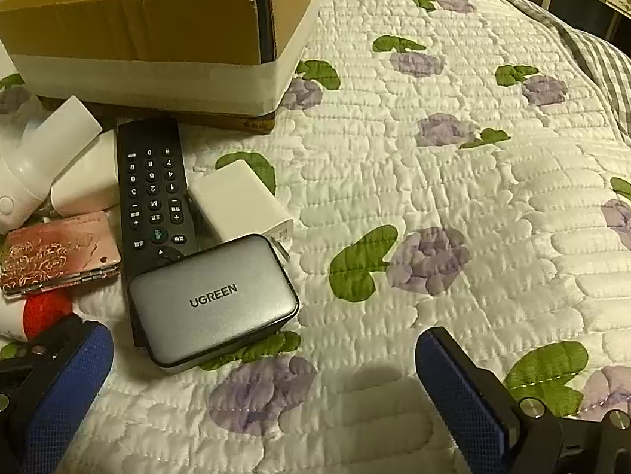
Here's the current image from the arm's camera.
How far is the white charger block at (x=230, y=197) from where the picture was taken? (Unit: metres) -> ~0.203 m
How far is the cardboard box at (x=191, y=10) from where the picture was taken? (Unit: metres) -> ~0.161 m
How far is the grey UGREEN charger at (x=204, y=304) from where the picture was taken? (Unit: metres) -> ~0.145 m
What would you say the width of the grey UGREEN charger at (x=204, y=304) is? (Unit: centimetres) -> ~4.3 cm
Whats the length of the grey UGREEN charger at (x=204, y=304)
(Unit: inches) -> ~2.5 in
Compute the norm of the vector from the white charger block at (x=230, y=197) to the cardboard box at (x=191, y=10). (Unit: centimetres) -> ~10.3 cm
